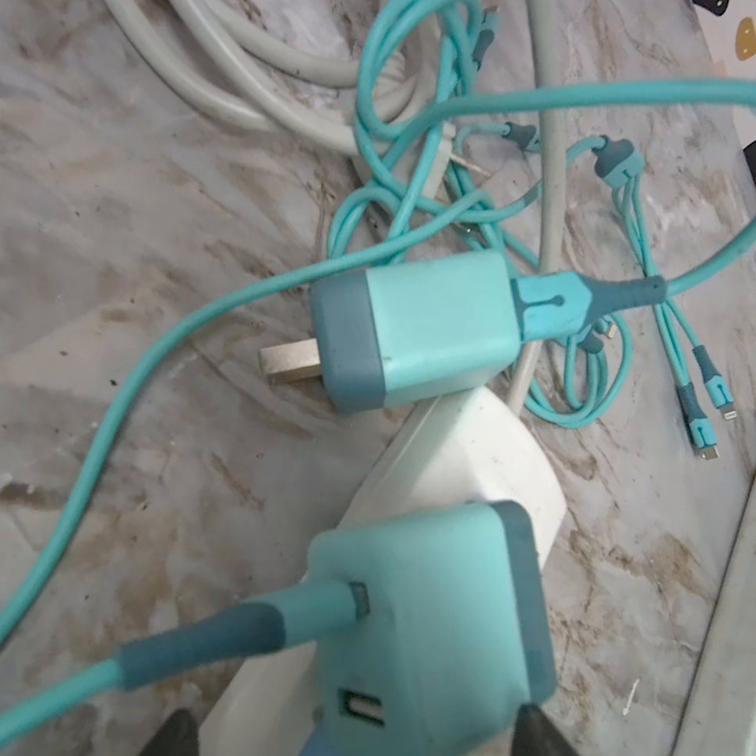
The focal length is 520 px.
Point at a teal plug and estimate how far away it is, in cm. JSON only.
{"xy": [428, 678], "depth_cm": 9.0}
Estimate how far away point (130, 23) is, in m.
0.132
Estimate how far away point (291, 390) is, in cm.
14.7
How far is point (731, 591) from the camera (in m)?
0.271
